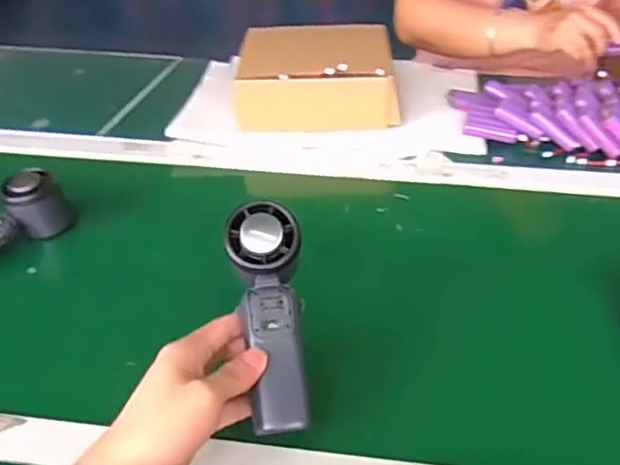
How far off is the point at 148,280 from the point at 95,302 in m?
0.07

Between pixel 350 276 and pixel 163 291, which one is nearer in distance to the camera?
pixel 350 276

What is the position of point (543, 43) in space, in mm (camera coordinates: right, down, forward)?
(331, -265, 941)

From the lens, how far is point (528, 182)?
0.75m

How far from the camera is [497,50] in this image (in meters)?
1.01

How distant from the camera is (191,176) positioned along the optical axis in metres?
0.87

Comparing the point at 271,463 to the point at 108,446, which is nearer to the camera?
the point at 108,446

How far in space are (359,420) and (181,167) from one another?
39.3cm

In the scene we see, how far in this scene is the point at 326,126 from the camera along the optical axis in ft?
2.83

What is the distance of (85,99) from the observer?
111.7 centimetres

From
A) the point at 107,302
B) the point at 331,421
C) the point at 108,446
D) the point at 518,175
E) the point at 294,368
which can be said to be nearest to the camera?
the point at 108,446

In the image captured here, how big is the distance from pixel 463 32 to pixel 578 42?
0.18m

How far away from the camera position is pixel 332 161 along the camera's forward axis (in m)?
0.82

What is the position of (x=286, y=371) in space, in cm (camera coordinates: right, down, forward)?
(-1.6, 10.0, 46.6)

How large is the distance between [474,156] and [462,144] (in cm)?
2.5

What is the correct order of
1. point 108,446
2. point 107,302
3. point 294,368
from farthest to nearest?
point 107,302
point 294,368
point 108,446

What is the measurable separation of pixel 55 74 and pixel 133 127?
0.707 feet

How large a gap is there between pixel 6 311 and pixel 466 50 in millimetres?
740

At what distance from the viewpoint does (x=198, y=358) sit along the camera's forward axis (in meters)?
0.44

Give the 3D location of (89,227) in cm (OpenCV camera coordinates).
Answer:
(-25.5, -0.2, 80.6)

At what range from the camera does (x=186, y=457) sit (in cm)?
40.2

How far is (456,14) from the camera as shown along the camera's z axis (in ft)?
3.37
